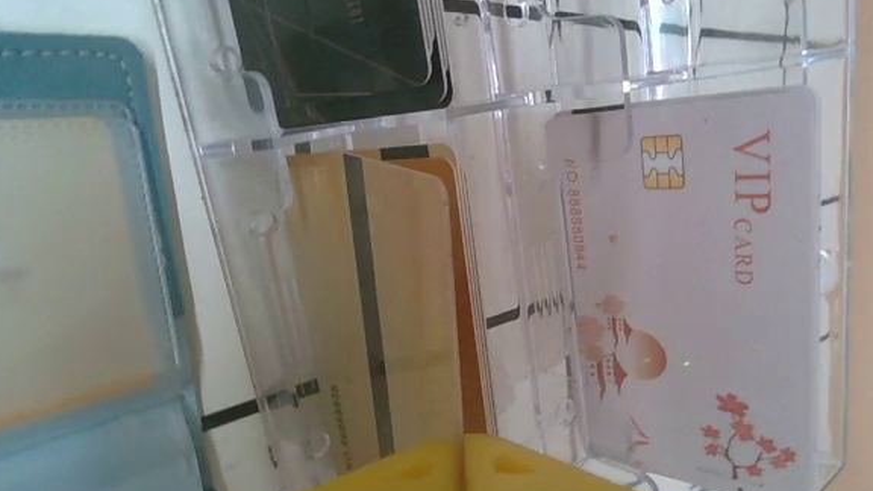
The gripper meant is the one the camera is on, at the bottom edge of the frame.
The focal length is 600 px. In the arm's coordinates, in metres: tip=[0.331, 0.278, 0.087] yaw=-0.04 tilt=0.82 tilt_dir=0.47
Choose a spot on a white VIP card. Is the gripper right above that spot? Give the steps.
White VIP card: pixel (693, 303)
Spot straight below the gripper: (256, 372)
Error right in the picture ≈ 0.062 m
Error up in the picture ≈ 0.018 m
Picture right, in the arm's axes = (cos(yaw), sin(yaw)) = (cos(-0.04), sin(-0.04)) = (0.999, -0.040)
Picture up, in the arm's axes = (-sin(yaw), cos(yaw)) = (0.040, 0.999)
Move = error right * picture right + error up * picture up = 0.062 * (0.999, -0.040) + 0.018 * (0.040, 0.999) = (0.063, 0.016) m
Goal = tip + move = (0.331, 0.278) + (0.063, 0.016) = (0.394, 0.294) m
Distance to move = sqrt(0.063^2 + 0.016^2) = 0.065 m
Lined up (within 0.02 m)? 0.065 >= 0.02, so no
